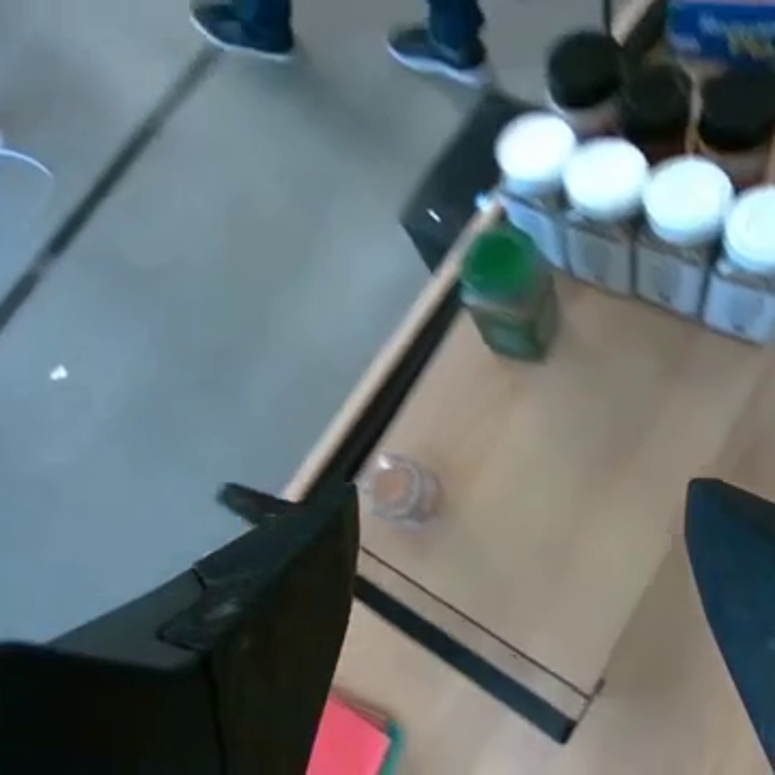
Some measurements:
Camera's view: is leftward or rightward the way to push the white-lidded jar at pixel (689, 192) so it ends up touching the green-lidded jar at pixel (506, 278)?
leftward

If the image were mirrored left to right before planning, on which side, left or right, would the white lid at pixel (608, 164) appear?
left

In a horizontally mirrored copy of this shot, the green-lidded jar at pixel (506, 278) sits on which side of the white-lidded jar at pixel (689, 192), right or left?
right

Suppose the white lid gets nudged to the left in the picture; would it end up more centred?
yes

